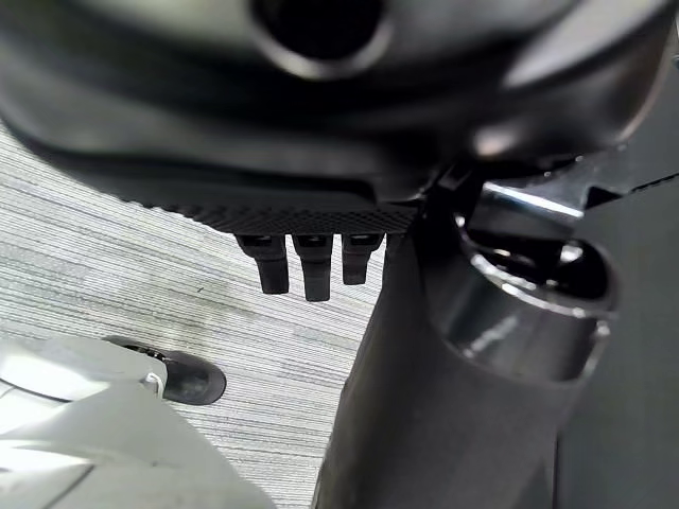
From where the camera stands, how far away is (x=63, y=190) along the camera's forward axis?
0.414 m

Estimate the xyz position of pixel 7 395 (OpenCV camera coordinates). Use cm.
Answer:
(-20.5, 7.5, 18.6)

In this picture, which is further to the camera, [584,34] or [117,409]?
[117,409]

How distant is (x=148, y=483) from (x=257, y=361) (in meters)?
0.446

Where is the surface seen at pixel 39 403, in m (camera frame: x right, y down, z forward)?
(-0.190, 0.082, 0.191)

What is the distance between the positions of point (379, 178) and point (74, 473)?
11.3 cm

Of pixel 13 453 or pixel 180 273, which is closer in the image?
pixel 13 453

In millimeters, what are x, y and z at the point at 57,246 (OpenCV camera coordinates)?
(-379, -26, 409)

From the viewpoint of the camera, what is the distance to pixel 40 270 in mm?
401

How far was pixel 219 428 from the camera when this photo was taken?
496mm

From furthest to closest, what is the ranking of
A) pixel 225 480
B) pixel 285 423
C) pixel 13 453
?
pixel 285 423 > pixel 225 480 > pixel 13 453

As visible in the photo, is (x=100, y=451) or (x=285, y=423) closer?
(x=100, y=451)

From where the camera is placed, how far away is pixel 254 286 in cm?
51.8

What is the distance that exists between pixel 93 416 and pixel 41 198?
1.410ft

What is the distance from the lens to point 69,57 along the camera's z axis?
1.64 inches

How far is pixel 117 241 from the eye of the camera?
43.6 centimetres

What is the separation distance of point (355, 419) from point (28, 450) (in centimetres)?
9.1

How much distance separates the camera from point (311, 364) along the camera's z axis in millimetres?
570

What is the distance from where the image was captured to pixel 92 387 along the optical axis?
0.720 feet

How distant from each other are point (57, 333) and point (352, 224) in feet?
1.644

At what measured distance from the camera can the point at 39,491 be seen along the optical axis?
7.6 centimetres

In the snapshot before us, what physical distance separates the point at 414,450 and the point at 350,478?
0.089ft

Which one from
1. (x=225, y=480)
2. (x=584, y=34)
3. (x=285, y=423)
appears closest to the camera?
(x=584, y=34)
